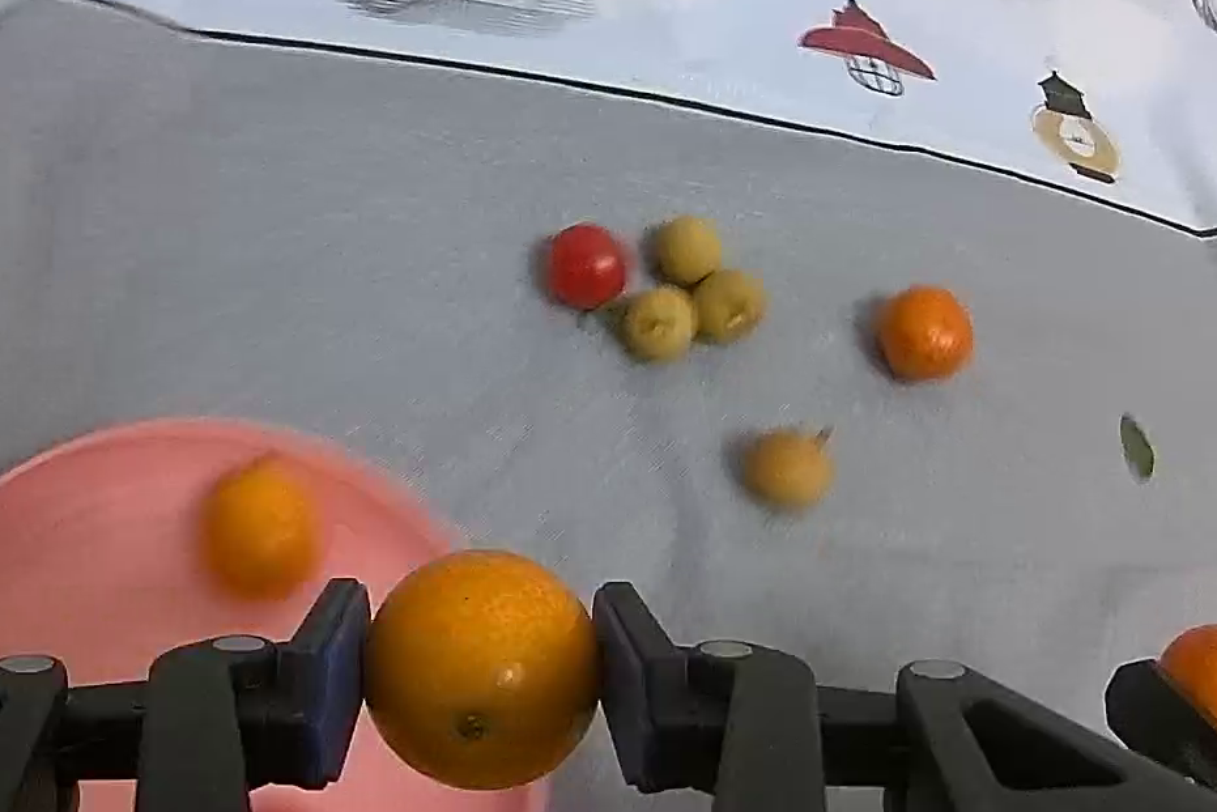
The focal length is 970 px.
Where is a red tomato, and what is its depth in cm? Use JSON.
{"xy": [588, 264], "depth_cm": 35.4}
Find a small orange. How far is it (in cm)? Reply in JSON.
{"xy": [480, 671], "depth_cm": 11.9}
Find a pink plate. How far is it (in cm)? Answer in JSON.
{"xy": [72, 558], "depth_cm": 27.6}
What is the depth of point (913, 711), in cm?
8.9
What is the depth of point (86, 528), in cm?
28.1
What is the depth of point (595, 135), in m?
0.41
